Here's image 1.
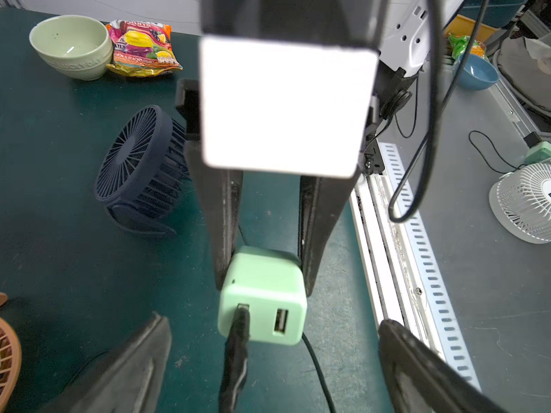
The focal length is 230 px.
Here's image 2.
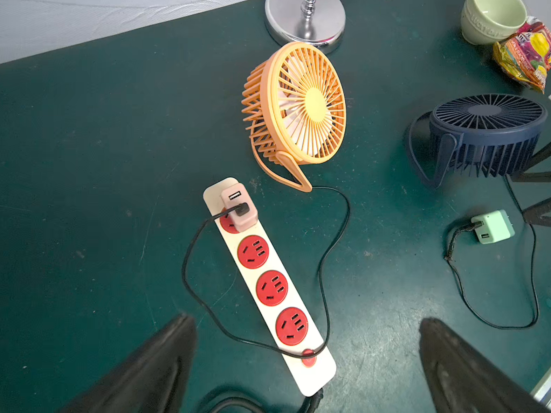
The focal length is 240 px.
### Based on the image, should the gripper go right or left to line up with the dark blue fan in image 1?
Left

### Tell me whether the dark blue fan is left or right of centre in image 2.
Right

